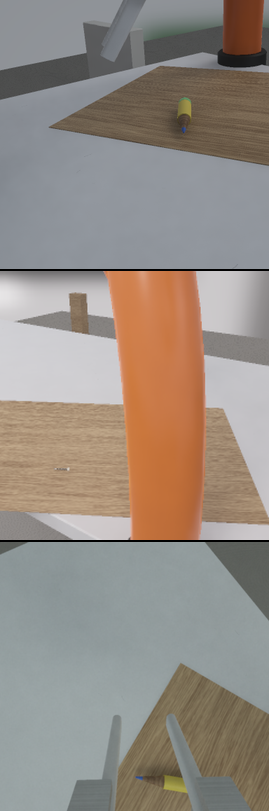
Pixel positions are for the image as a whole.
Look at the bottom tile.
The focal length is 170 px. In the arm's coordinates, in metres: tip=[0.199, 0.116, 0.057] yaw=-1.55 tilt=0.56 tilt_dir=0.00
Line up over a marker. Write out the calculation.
Marker: at (166, 782)
Spot straight below the gripper: (138, 720)
Offset right in the image ≈ 0.033 m
Offset up in the image ≈ -0.083 m
Image right, in the arm's axes = (cos(yaw), sin(yaw)) = (cos(-1.55), sin(-1.55)) = (0.021, -1.000)
Image up, in the arm's axes = (-sin(yaw), cos(yaw)) = (1.000, 0.021)
Move = offset right × image right + offset up × image up = 0.033 × (0.021, -1.000) + (-0.083) × (1.000, 0.021) = (-0.082, -0.035) m
New position = tip + move = (0.199, 0.116) + (-0.082, -0.035) = (0.117, 0.081) m
Distance to move = √((-0.082)² + (-0.035)²) = 0.089 m
Lined up to begin with (within 0.02 m)? 0.089 ≥ 0.02, so no
